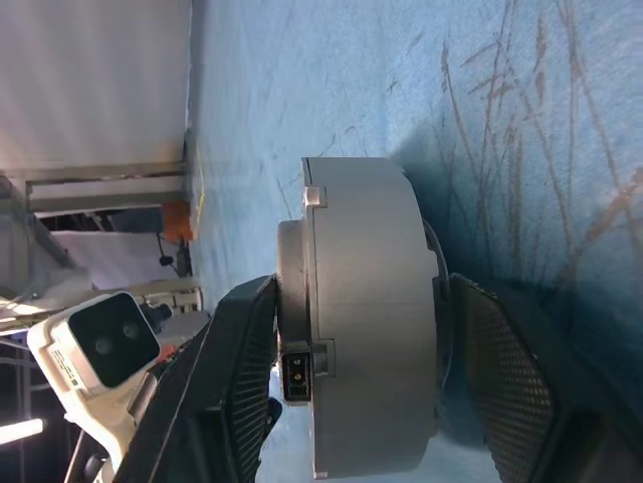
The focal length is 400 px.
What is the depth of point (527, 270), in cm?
9.2
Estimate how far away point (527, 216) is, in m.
0.091
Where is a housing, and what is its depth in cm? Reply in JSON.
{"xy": [367, 313], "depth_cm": 8.8}
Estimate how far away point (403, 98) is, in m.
0.131
